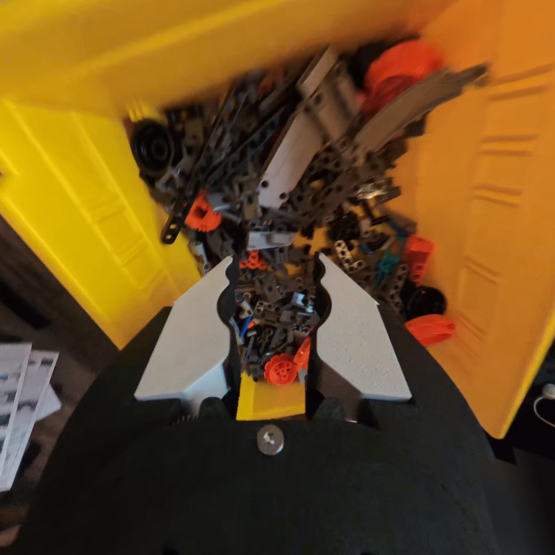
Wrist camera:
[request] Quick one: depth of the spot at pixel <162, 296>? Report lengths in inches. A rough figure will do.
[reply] 6
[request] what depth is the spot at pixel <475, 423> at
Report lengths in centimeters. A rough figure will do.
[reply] 6
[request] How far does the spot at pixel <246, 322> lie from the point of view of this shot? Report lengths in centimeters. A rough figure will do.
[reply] 23
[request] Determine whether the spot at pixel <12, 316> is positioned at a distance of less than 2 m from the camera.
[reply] Yes
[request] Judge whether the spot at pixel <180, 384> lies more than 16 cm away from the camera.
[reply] No
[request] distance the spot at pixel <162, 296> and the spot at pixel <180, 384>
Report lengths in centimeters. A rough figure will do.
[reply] 9
